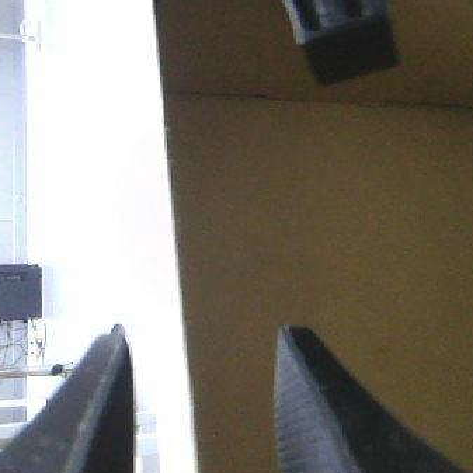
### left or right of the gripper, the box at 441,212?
right

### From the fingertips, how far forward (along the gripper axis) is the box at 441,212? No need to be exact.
about 7 inches

